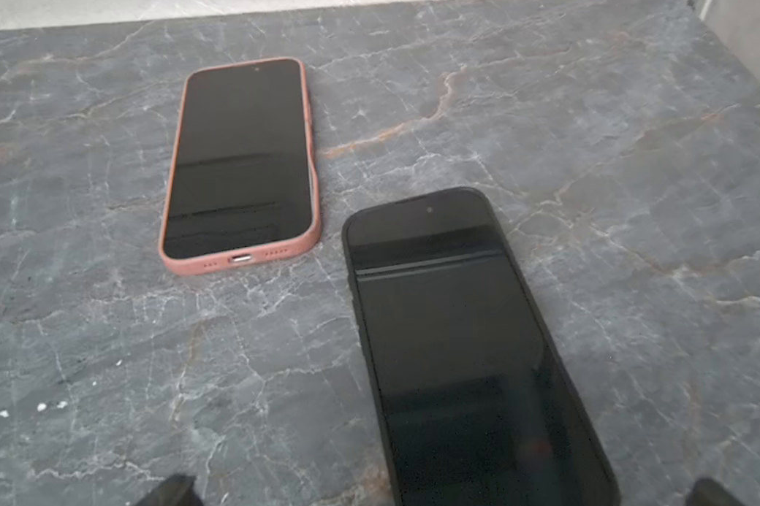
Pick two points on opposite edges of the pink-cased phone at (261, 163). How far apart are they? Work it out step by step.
Actual span ≈ 7.4 cm
Opposite edges: (171, 172), (315, 159)
Span in pixels = sqrt((315 - 171)^2 + (172 - 159)^2) = 145 px
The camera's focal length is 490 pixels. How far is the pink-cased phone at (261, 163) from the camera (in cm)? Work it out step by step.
Distance from the camera = focal length * actual span / span in pixels = 490 * 7.4 / 145 = 25.0 cm
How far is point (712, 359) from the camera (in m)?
0.204
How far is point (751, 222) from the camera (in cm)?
25.1
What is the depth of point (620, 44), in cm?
35.8
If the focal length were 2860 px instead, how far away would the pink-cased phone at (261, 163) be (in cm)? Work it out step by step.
Distance from the camera = focal length * actual span / span in pixels = 2860 * 7.4 / 145 = 146.0 cm
